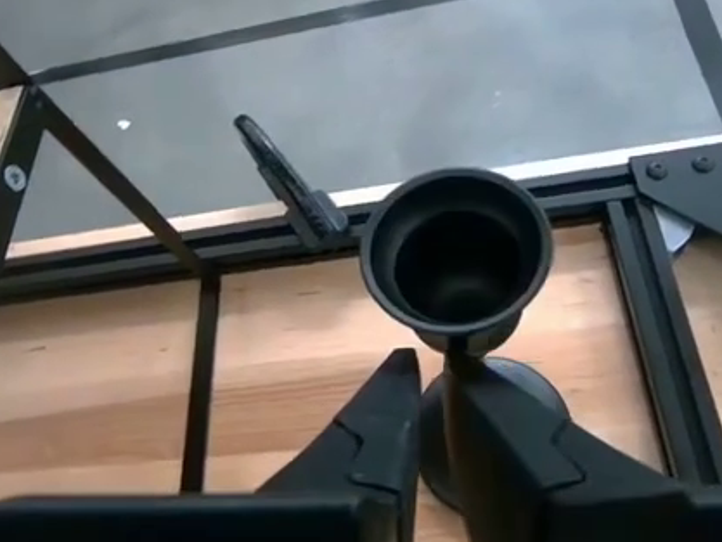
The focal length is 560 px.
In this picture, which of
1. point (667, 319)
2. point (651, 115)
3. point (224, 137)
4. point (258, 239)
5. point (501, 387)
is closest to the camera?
point (501, 387)

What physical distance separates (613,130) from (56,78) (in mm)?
1716

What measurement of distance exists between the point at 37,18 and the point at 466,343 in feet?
8.094

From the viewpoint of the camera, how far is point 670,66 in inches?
52.25

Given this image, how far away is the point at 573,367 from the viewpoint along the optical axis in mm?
245

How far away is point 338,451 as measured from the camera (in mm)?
66

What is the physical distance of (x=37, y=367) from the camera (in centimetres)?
31.6

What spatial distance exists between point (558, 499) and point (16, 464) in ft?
1.036

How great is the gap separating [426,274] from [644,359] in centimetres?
16.8

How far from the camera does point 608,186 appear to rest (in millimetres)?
267

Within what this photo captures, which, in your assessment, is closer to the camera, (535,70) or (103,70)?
(535,70)

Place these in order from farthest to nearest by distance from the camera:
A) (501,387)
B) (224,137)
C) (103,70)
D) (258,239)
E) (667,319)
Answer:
(103,70)
(224,137)
(258,239)
(667,319)
(501,387)

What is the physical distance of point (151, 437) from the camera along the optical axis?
280 mm

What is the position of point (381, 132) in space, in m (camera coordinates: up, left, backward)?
(0.355, -0.055, -1.443)

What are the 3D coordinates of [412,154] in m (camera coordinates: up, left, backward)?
(0.286, -0.130, -1.386)

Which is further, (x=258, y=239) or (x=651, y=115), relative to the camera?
(x=651, y=115)

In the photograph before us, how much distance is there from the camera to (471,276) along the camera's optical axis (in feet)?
0.347

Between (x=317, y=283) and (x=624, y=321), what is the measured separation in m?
0.151

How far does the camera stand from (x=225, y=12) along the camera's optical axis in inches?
71.75

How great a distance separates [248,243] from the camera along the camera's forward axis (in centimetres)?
29.8

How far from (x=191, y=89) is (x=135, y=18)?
461 millimetres

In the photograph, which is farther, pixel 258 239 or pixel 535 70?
pixel 535 70

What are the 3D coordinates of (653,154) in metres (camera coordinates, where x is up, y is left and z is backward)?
(0.055, -0.139, -0.260)
